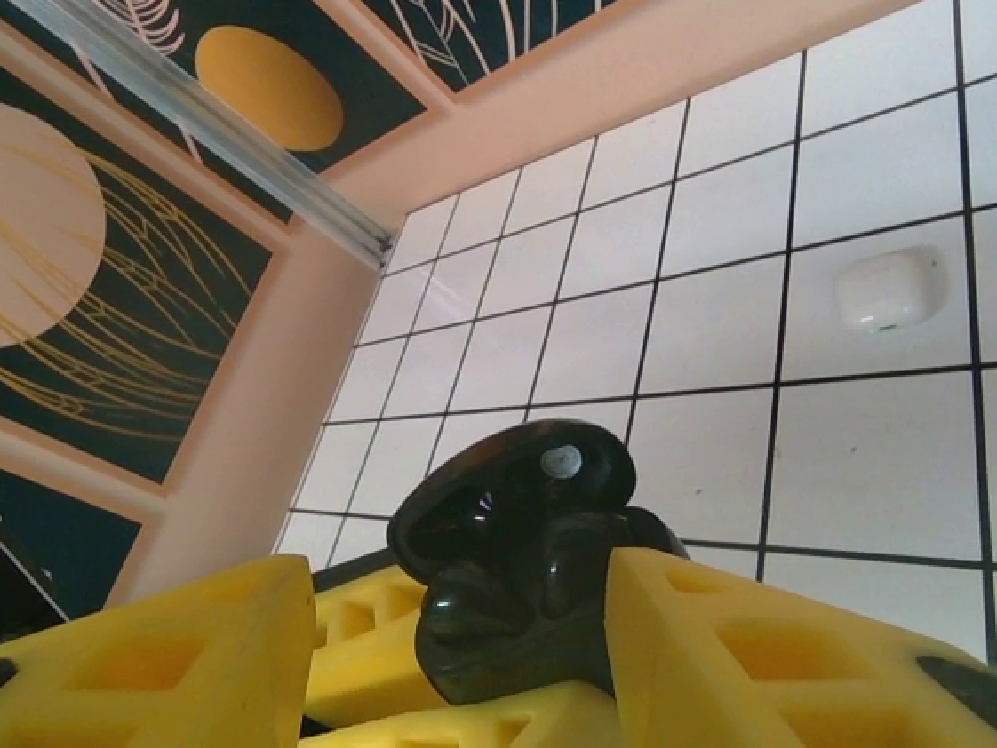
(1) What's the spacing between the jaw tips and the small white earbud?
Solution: ~0.390 metres.
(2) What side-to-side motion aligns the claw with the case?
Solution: 0.012 metres to the right.
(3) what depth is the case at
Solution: ~0.118 metres.
